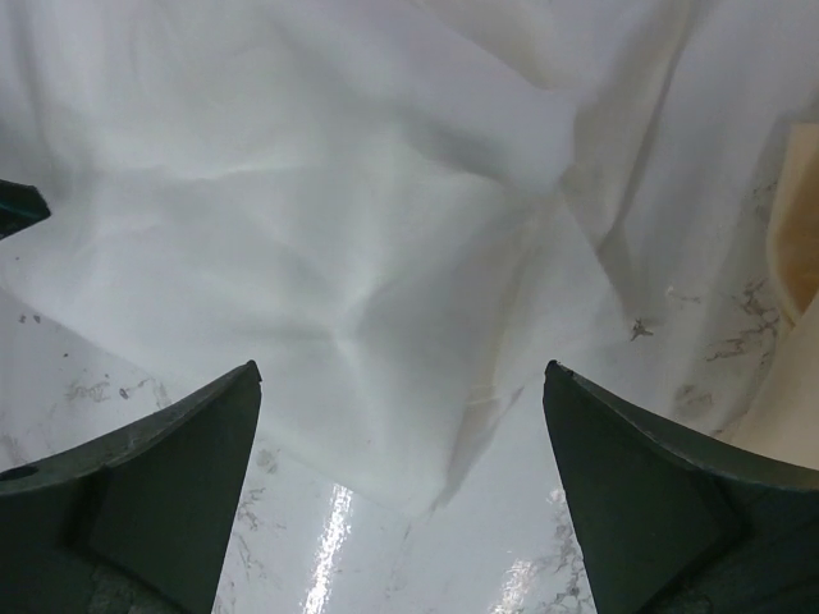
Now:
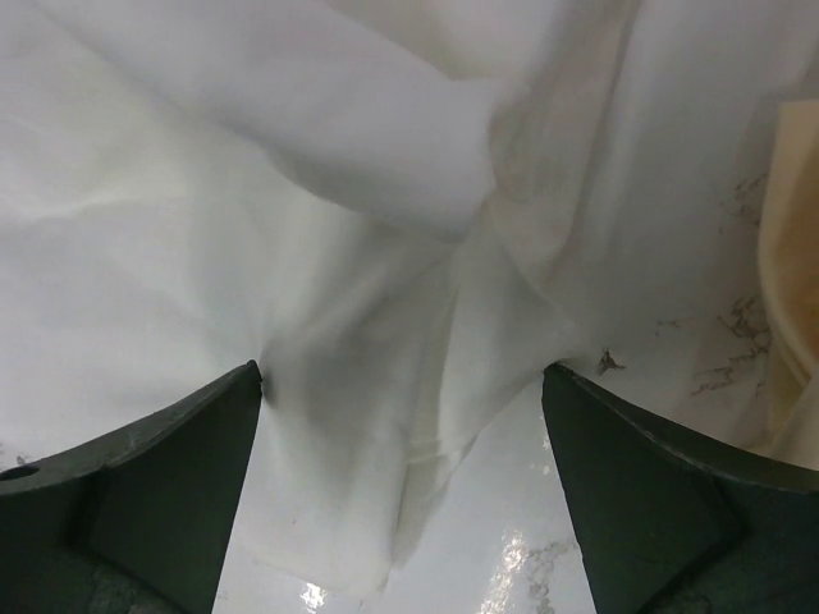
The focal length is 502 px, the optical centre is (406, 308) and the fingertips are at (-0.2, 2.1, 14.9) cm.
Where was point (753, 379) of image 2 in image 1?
[759, 350]
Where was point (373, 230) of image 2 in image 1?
[472, 195]
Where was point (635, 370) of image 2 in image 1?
[661, 336]
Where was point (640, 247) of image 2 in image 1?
[672, 235]
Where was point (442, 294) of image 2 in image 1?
[511, 261]
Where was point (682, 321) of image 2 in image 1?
[702, 298]
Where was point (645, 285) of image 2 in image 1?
[674, 267]
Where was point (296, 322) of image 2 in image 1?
[392, 274]
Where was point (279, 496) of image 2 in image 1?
[361, 419]
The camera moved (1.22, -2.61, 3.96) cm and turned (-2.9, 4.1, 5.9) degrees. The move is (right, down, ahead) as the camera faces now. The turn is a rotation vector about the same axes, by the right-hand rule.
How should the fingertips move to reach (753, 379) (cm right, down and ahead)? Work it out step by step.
Match in image 1: (759, 350)
Lens distortion: small
Corrected for the turn = (759, 350) rotated by (2.9, -4.1, -5.9) degrees = (709, 290)
Parallax in y = 290 - 379 = -89 px
Pixels from centre = 290 - 308 = -18 px
Depth = (focal length * move down - pixels from centre * move ahead) / parallax = (502 * (-2.61) - (-18) * 3.96) / (-89) = (-1310.22 - (-71.28)) / (-89) = -1238.94 / (-89) = 13.9 cm
Right of the camera = (x - centre x) * depth / focal length = (753 - 406) * 13.9 / 502 = 9.6 cm
Down from the camera = (y - centre y) * depth / focal length = (379 - 308) * 13.9 / 502 = 2.0 cm
From the fingertips = (right, down, depth) - fingertips = (9.6, 2.0, 13.9) - (-0.2, 2.1, 14.9) = (9.8, -0.1, -1.0) cm
Between the fingers? no
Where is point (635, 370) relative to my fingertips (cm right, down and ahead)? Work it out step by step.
Match in image 1: (661, 336)
Lens distortion: small
Corrected for the turn = (661, 336) rotated by (2.9, -4.1, -5.9) degrees = (617, 286)
Parallax in y = 286 - 370 = -84 px
Pixels from centre = 286 - 308 = -22 px
Depth = (focal length * move down - pixels from centre * move ahead) / parallax = (502 * (-2.61) - (-22) * 3.96) / (-84) = (-1310.22 - (-87.12)) / (-84) = -1223.1 / (-84) = 14.6 cm
Right of the camera = (x - centre x) * depth / focal length = (635 - 406) * 14.6 / 502 = 6.7 cm
Down from the camera = (y - centre y) * depth / focal length = (370 - 308) * 14.6 / 502 = 1.8 cm
From the fingertips = (right, down, depth) - fingertips = (6.7, 1.8, 14.6) - (-0.2, 2.1, 14.9) = (6.9, -0.3, -0.3) cm
Between the fingers? no
